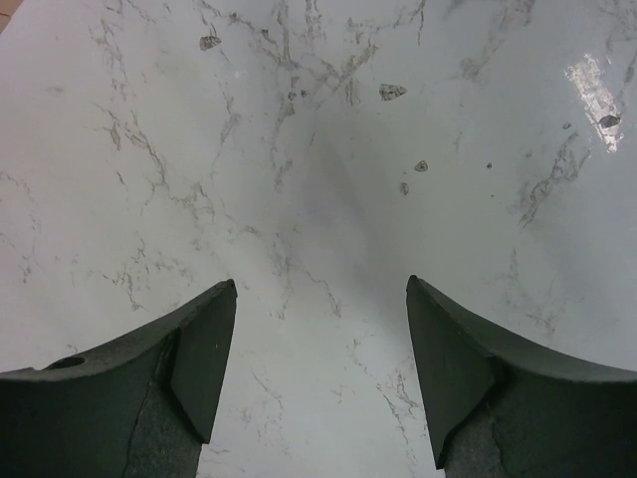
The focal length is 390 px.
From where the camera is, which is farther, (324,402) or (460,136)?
(324,402)

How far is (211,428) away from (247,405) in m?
0.127

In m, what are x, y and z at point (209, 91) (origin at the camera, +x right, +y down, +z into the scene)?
(-0.054, -0.070, 0.182)

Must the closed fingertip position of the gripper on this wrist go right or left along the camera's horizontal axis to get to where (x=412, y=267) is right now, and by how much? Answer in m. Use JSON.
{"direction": "right", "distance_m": 0.043}

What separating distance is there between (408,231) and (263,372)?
11.9cm

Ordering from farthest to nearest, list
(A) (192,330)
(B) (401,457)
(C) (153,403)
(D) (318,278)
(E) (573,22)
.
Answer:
(B) (401,457)
(D) (318,278)
(E) (573,22)
(A) (192,330)
(C) (153,403)

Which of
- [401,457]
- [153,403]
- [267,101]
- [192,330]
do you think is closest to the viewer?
[153,403]

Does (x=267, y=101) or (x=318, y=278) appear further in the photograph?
(x=318, y=278)

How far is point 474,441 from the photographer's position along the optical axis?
3.27 inches

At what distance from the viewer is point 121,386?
6.6cm

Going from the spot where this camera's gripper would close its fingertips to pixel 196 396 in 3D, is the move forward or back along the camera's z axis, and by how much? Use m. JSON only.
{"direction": "back", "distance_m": 0.046}

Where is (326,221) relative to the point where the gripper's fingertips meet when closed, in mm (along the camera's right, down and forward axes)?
(3, -28, 37)

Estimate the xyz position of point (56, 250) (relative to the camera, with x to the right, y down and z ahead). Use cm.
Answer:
(-16.5, 0.6, 23.8)

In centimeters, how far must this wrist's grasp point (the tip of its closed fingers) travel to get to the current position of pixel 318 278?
4.8

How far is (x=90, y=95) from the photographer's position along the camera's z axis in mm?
199

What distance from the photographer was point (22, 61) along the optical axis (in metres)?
0.203

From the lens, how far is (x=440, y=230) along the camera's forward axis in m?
0.174

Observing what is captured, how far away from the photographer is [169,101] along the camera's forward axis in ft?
0.618

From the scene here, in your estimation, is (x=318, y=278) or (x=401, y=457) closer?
(x=318, y=278)

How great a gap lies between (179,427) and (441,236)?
129 mm

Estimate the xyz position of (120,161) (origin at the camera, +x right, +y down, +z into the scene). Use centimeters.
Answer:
(-10.8, -4.2, 20.6)

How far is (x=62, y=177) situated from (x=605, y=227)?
27.2 centimetres

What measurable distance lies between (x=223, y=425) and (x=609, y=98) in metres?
0.262

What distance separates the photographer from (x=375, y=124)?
0.168 m

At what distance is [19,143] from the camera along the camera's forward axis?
22.0cm

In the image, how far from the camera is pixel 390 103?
0.163 meters

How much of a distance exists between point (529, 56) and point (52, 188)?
0.823ft
